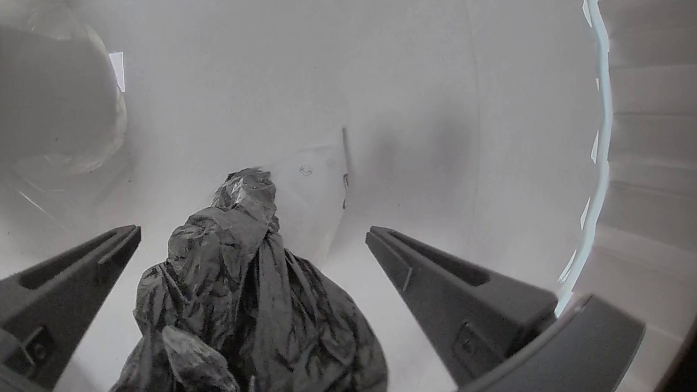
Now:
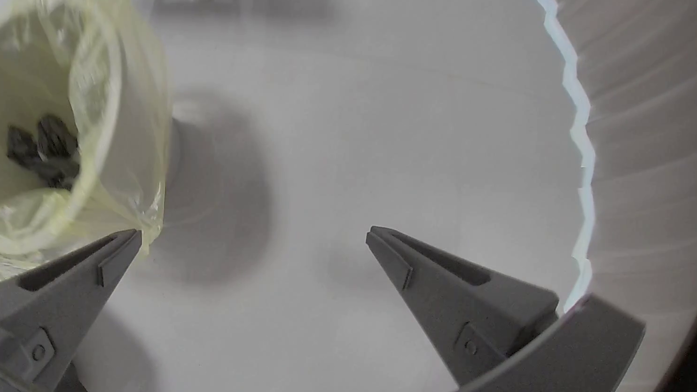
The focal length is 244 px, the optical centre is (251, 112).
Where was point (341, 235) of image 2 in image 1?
[258, 162]
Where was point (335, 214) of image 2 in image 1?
[238, 122]
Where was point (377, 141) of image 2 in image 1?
out of view
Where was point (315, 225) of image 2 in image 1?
[200, 150]
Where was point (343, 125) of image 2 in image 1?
out of view
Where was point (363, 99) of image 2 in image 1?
out of view
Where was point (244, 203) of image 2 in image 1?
[73, 131]
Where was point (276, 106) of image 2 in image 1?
out of view
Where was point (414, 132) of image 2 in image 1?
out of view
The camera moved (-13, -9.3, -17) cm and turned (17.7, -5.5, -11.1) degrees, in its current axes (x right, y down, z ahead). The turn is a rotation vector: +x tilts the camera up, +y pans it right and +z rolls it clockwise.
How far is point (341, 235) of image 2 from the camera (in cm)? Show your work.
Same point in image 1: (258, 162)
Lens distortion: too large to triangulate
Depth by eye ≈ 33.9 cm
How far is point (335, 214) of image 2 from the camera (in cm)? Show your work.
Same point in image 1: (238, 122)
Lens distortion: too large to triangulate
Depth by eye ≈ 34.8 cm
